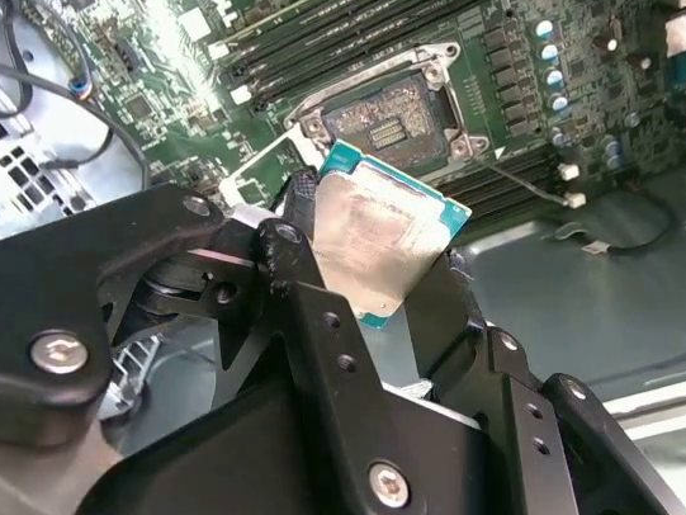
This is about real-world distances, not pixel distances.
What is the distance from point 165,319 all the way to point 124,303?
12 millimetres

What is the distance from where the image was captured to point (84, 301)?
6.8 cm

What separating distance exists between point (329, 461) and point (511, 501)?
0.094 ft

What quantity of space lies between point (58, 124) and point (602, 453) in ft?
1.070

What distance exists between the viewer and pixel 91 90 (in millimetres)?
277

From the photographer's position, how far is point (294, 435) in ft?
0.229

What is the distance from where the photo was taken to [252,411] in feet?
0.230

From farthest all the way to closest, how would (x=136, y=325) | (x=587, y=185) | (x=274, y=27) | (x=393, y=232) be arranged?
1. (x=587, y=185)
2. (x=274, y=27)
3. (x=393, y=232)
4. (x=136, y=325)

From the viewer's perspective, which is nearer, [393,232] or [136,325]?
[136,325]

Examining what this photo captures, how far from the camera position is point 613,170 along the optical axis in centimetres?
30.2

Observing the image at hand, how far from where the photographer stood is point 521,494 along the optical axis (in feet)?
0.235

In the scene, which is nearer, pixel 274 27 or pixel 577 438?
pixel 577 438

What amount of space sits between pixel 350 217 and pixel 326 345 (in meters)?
0.068

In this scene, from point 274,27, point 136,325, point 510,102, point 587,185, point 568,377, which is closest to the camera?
point 136,325

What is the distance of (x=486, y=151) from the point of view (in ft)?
0.970

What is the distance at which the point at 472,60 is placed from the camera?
267mm

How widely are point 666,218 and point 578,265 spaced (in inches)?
2.00

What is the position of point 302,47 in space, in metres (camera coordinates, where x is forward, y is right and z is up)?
(0.262, -0.021, 0.109)

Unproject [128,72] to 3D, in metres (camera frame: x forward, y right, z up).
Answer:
(0.272, -0.116, 0.100)

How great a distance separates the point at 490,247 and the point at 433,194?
197mm

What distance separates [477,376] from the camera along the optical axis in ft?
0.355

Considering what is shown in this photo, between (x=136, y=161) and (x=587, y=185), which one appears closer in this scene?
(x=136, y=161)

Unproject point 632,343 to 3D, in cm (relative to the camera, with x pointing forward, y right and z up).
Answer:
(22.6, 13.0, -3.9)
